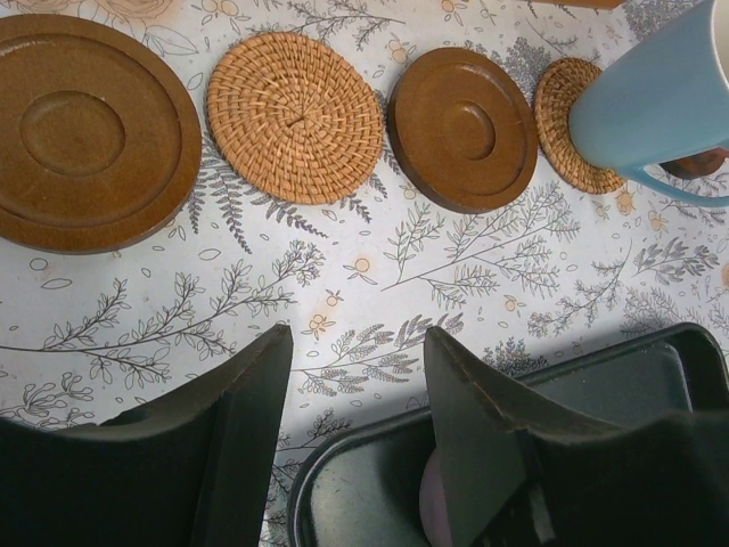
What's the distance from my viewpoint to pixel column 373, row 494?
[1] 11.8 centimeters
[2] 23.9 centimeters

2

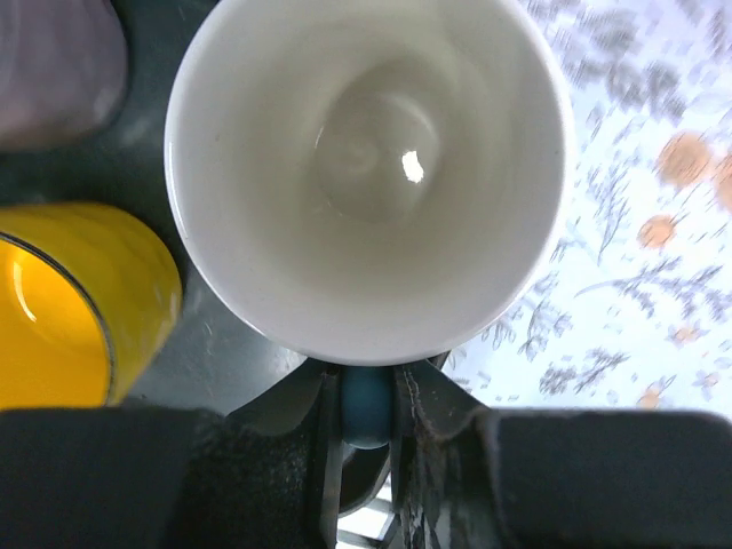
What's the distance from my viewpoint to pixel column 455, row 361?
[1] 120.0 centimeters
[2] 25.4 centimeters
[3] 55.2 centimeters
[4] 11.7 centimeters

2

